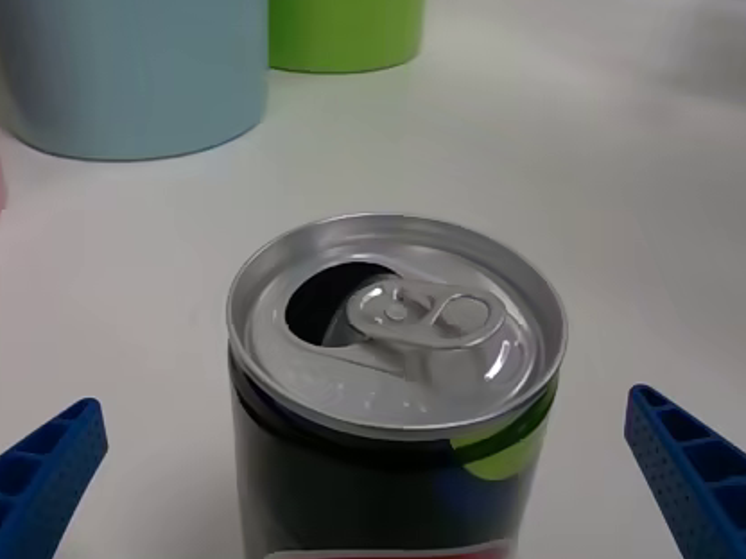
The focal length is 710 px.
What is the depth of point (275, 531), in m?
0.108
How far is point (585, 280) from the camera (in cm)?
28.9
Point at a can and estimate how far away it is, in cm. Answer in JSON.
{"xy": [399, 479], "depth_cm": 9.3}
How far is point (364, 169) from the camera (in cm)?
36.8
